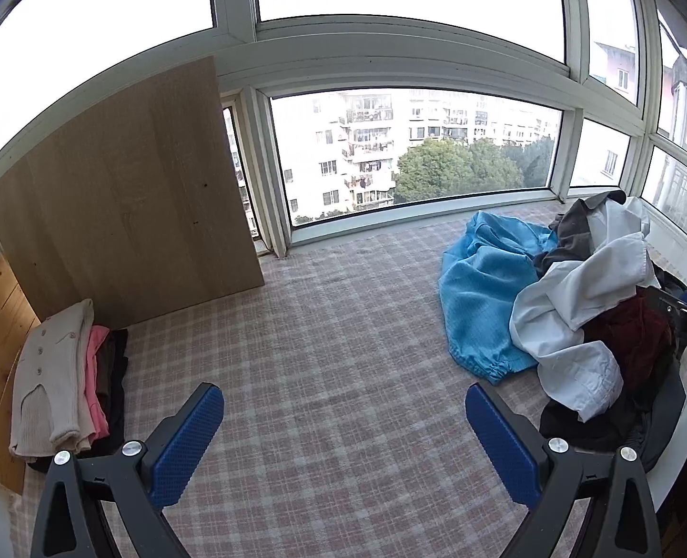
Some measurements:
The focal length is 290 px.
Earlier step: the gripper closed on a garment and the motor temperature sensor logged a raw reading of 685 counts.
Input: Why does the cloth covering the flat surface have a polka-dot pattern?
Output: The cloth does not have polka dots; it has a checked pattern.
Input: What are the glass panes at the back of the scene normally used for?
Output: They are windows, which let in daylight and keep out the weather.
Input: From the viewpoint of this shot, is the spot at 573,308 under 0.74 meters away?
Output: yep
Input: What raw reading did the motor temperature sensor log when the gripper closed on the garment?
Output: The motor temperature sensor logged a raw reading of 685 counts.
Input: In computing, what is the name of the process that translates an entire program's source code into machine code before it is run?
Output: Compilation
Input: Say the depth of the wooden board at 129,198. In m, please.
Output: around 0.370 meters
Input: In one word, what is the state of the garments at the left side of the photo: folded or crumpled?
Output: Folded
